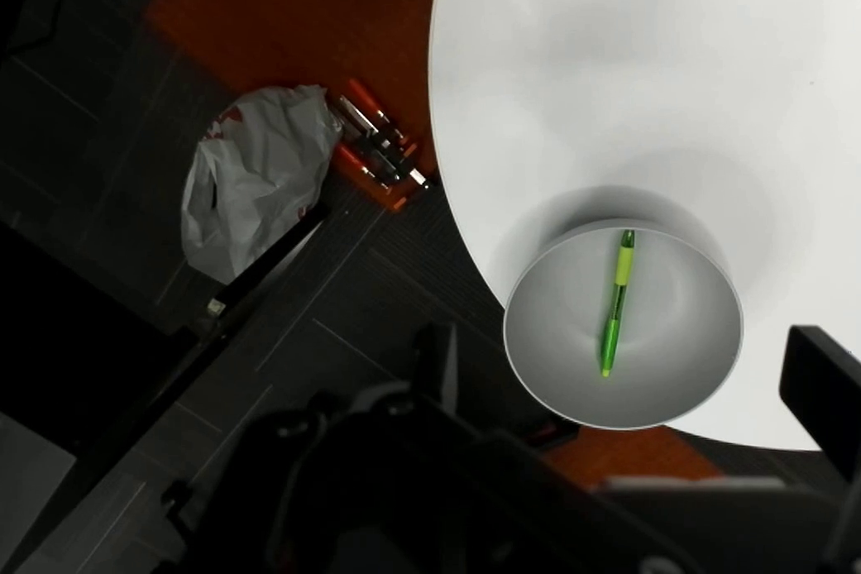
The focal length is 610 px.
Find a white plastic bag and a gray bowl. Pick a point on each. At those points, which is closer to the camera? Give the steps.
White plastic bag: pixel (265, 146), depth ≈ 103.5 cm
Gray bowl: pixel (681, 324), depth ≈ 49.6 cm
Comparison: 49.6 < 103.5
Answer: gray bowl
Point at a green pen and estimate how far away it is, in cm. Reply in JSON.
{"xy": [610, 335], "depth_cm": 49.7}
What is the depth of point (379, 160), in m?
1.26
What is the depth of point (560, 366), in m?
0.50
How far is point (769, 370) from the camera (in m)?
0.52
